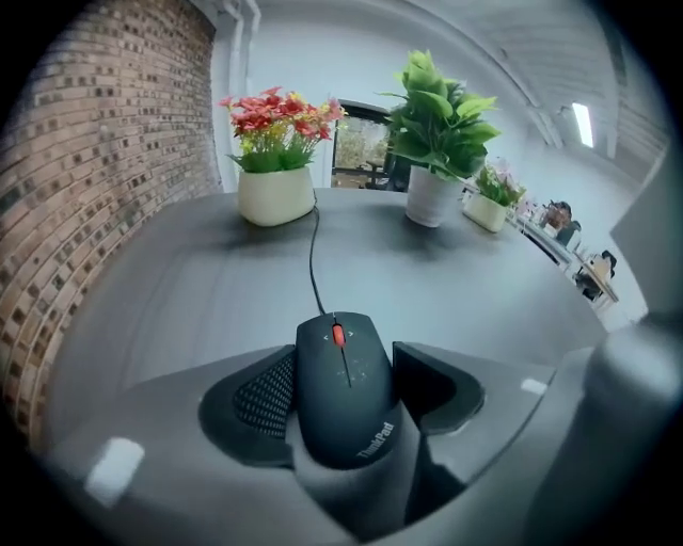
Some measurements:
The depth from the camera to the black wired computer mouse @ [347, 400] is 6.3 centimeters.
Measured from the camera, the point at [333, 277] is 18.0 centimeters away.
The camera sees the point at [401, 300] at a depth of 16.6 centimeters.
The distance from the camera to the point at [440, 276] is 20.0 centimeters.
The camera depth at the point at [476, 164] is 20.4 centimeters.
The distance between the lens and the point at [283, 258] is 19.3 centimeters.
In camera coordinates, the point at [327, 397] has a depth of 6.5 centimeters.
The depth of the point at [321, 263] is 19.4 centimeters.
